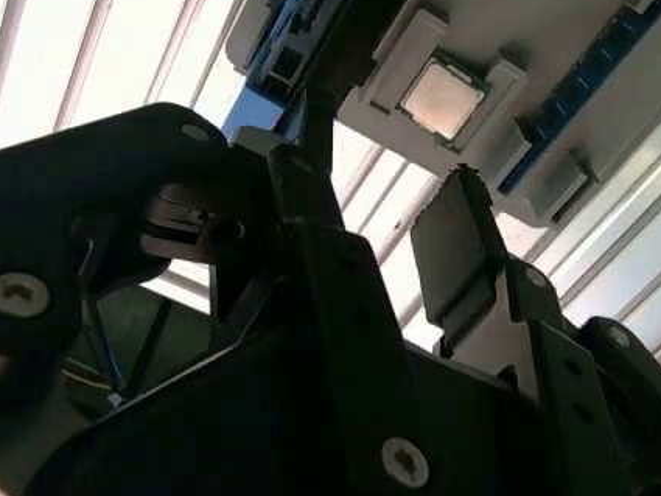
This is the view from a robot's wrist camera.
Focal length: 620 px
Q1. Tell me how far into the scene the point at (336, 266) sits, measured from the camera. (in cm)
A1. around 8.8 cm

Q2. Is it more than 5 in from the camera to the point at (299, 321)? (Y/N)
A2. N

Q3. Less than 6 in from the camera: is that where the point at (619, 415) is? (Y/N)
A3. Y

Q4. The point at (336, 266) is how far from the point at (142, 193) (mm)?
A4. around 31 mm

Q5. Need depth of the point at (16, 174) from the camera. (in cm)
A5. around 8.1 cm

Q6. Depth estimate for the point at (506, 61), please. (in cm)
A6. around 28.9 cm

